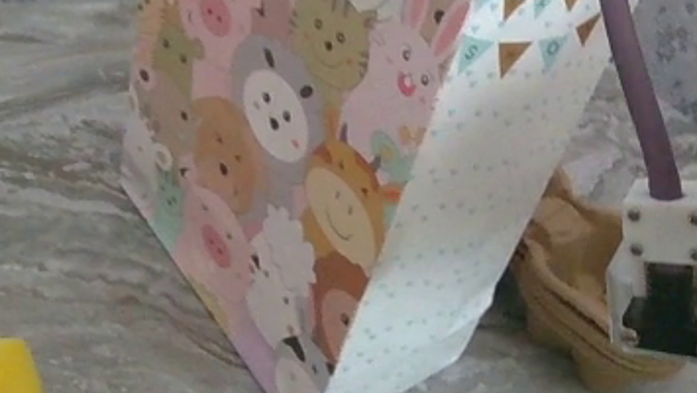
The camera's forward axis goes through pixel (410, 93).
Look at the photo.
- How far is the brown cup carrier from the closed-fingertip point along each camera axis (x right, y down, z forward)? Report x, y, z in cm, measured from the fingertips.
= (9.5, 5.7, 37.8)
